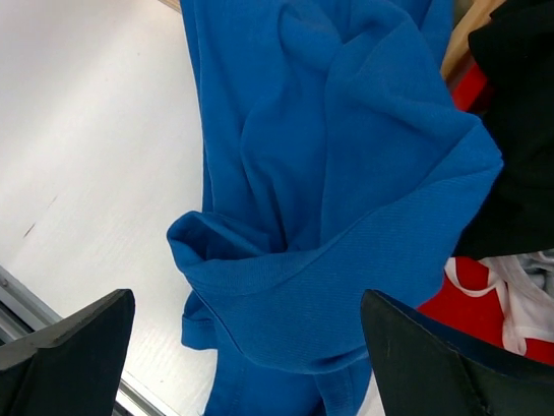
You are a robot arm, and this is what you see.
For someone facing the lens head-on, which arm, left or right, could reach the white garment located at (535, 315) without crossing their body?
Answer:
left
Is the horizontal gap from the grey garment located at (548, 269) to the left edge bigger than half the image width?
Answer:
yes
